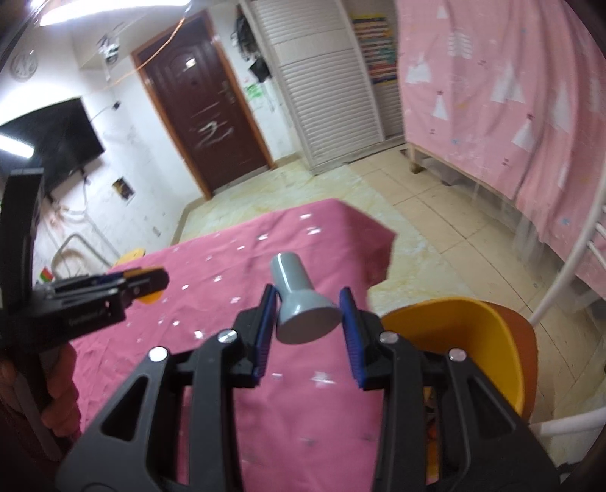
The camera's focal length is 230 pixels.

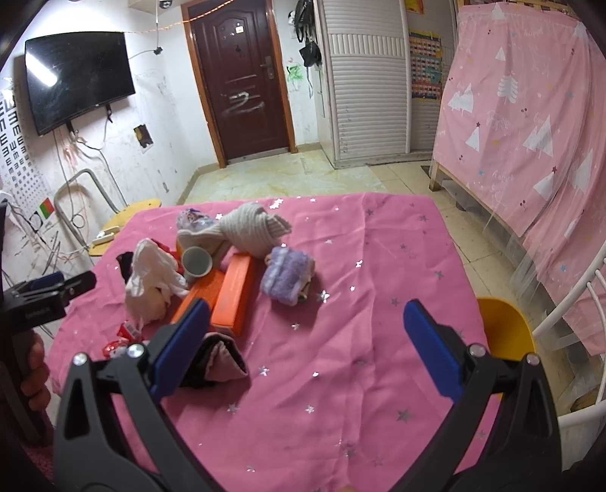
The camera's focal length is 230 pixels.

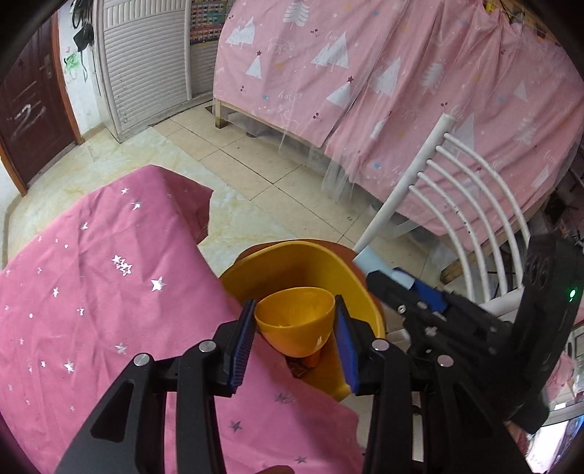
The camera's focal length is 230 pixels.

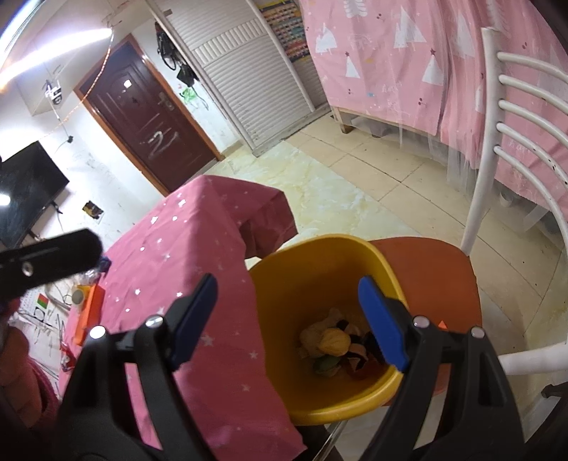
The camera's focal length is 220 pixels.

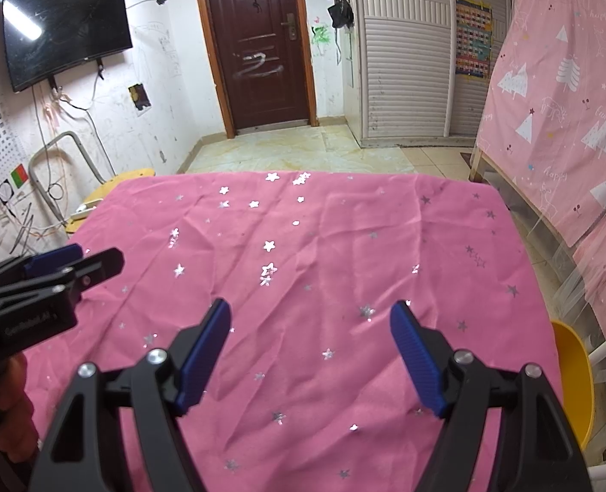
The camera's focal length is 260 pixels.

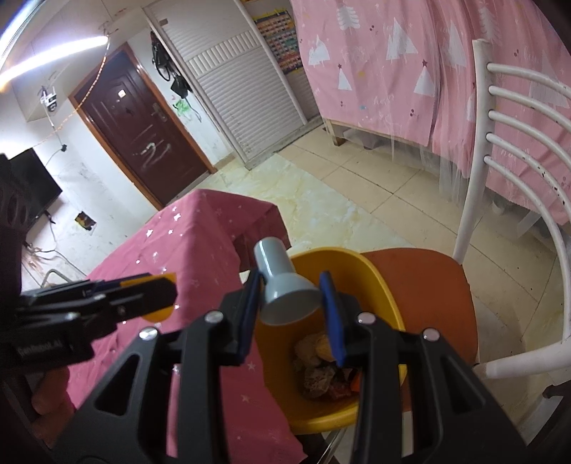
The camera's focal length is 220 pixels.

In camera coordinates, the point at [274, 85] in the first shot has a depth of 161 cm.
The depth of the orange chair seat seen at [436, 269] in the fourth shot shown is 36 cm.
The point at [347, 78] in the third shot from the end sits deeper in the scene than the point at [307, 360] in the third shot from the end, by 76 cm.
